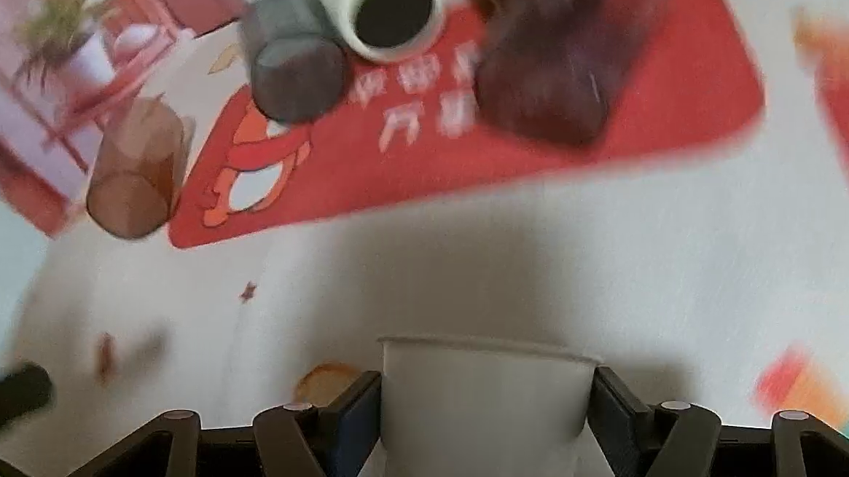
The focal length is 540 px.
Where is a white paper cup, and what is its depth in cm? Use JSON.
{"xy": [482, 419], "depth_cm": 11.6}
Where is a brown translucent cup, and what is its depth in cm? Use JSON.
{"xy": [141, 160], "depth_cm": 30.9}
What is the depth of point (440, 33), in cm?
32.9
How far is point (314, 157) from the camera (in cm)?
30.4
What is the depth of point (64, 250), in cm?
39.5
